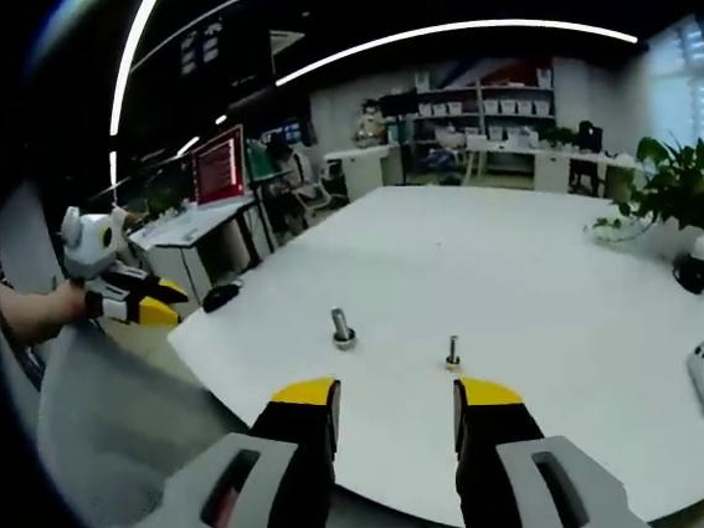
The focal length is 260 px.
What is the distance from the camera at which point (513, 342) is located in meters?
0.326

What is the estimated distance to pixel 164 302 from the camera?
0.904ft

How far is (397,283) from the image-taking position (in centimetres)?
53.6

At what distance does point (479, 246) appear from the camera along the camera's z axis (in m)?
0.598

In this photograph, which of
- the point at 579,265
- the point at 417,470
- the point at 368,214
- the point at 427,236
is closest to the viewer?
the point at 417,470

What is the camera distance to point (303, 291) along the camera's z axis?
0.587m

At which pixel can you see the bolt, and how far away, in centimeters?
(453, 357), 31.8 centimeters

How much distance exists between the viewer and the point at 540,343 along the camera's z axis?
12.01 inches

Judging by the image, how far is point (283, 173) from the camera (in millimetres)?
2148

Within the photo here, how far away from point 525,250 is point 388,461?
550 mm

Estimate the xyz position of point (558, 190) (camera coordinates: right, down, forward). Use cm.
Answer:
(221.0, -82.3, 213.7)

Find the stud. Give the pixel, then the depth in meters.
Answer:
[340, 329], 0.393 meters

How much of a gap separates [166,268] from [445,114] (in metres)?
5.457

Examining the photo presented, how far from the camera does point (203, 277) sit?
5.834 feet

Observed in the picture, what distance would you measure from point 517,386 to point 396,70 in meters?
6.239

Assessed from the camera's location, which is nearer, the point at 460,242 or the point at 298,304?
the point at 298,304

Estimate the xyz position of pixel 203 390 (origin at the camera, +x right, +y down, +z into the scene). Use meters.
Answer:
(-0.261, 0.210, 0.358)

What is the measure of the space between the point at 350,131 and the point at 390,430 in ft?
21.283

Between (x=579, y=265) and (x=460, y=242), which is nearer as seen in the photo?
(x=579, y=265)
